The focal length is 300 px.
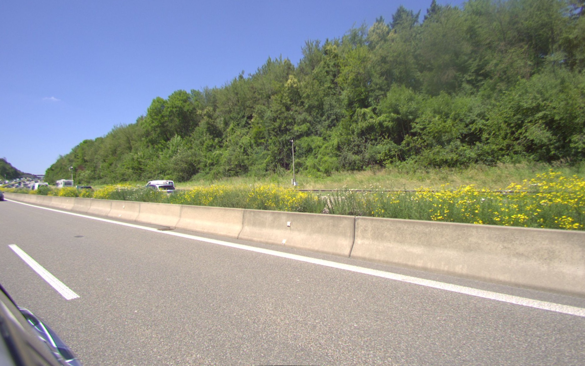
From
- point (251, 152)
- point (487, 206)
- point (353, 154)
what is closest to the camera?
point (487, 206)

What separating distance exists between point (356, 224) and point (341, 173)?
96.2ft

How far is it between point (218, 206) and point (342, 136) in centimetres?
3077

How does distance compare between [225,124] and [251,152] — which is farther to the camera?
[225,124]

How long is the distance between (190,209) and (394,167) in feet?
87.3

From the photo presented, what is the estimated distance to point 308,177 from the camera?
3820 centimetres

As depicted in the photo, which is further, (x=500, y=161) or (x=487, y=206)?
(x=500, y=161)

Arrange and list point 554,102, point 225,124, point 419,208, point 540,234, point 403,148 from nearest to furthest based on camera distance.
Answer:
point 540,234 < point 419,208 < point 554,102 < point 403,148 < point 225,124

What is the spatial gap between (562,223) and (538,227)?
309mm

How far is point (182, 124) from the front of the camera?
7958 centimetres

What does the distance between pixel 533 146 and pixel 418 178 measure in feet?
31.2

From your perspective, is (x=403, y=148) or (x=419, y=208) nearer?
(x=419, y=208)

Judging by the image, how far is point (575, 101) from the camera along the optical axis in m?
22.3

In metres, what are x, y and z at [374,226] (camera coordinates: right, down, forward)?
(1.68, 0.83, 5.90)

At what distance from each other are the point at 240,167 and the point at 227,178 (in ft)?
10.4

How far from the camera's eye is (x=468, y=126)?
3092 cm

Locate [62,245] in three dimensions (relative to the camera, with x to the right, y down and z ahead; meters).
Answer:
(-5.83, 1.61, 7.87)

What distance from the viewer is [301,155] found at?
44247 mm

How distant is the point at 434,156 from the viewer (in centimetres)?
2804

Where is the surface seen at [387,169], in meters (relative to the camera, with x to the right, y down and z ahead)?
(11.39, -1.45, 34.91)

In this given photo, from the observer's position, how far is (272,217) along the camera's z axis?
7741 mm

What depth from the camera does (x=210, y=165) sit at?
59.6 metres

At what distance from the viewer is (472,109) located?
29540mm
